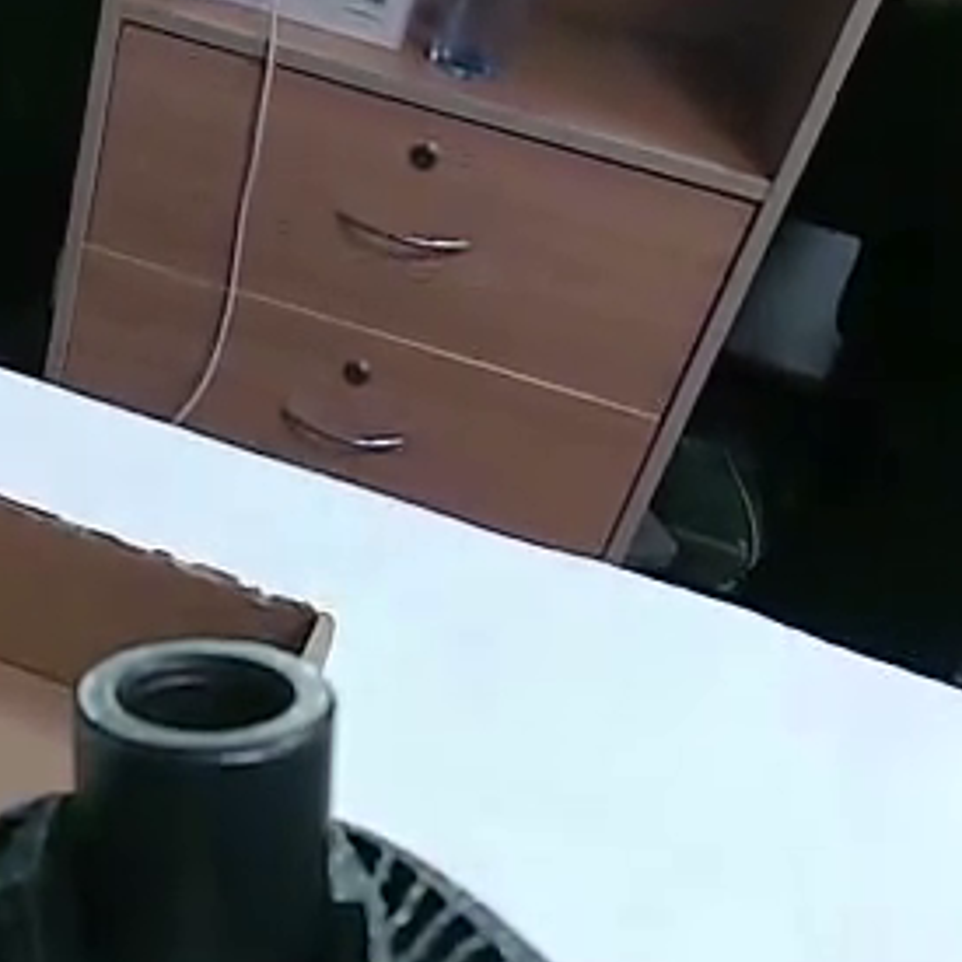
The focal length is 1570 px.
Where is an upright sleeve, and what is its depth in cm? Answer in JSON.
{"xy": [204, 799], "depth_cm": 12.8}
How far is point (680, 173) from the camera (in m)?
1.484
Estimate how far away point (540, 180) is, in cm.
152.1
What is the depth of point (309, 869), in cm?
13.5
